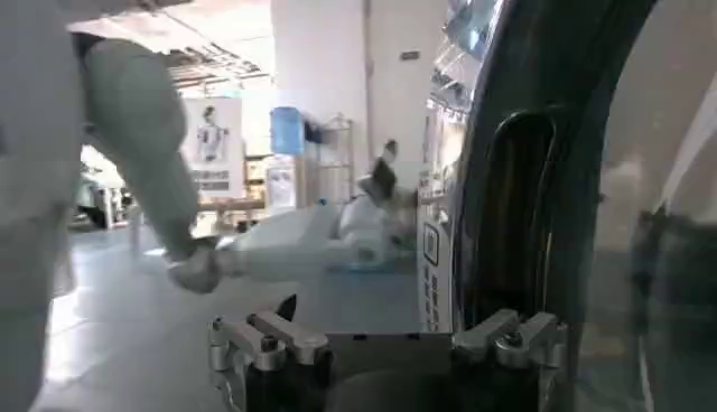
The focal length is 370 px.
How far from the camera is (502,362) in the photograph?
13.2cm

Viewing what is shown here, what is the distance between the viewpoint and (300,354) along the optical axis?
13.3cm

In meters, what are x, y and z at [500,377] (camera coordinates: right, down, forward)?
(0.048, 0.057, 0.128)

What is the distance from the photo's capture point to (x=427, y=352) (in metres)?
0.14

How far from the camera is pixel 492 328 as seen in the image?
0.14 meters

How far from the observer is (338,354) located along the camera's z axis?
0.486 ft

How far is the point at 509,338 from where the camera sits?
0.14 m

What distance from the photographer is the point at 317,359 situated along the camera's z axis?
5.30 inches

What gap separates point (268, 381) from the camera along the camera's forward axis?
0.13 metres

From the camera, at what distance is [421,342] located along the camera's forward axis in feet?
0.50

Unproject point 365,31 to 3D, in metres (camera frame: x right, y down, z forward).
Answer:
(0.023, -1.501, 3.058)
